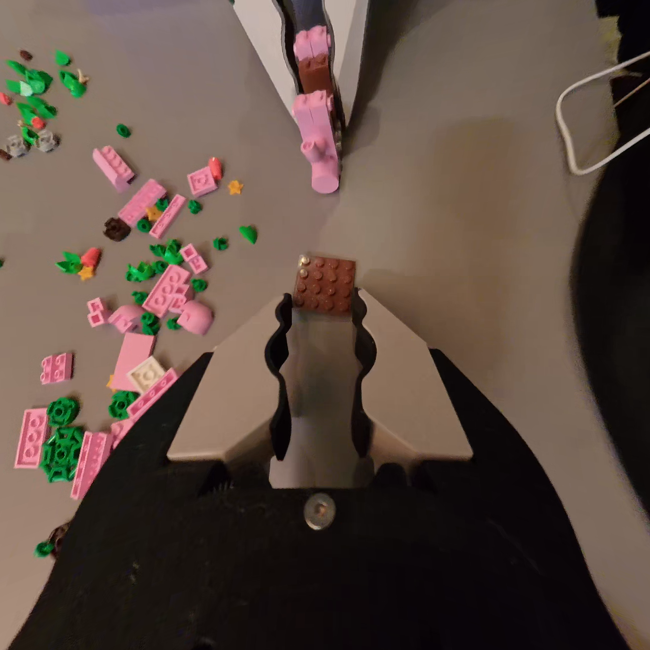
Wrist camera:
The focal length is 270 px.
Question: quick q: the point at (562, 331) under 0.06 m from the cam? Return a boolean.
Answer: False

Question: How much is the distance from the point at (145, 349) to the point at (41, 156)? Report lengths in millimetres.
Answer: 188

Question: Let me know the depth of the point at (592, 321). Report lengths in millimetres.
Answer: 129

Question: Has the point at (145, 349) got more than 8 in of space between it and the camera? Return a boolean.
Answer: False

